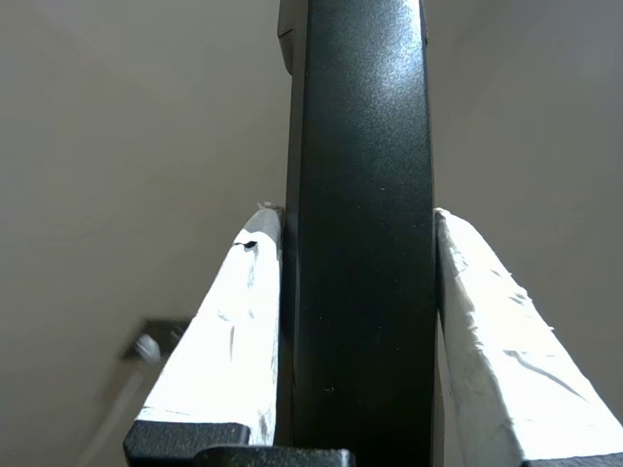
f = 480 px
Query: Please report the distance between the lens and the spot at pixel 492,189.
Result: 101.0 cm.
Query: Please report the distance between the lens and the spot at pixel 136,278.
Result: 72.5 cm.
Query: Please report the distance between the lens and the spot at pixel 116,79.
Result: 50.6 cm.
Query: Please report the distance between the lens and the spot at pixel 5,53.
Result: 40.3 cm.
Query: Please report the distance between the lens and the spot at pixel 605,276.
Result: 92.3 cm.
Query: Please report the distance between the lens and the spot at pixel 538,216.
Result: 97.6 cm.
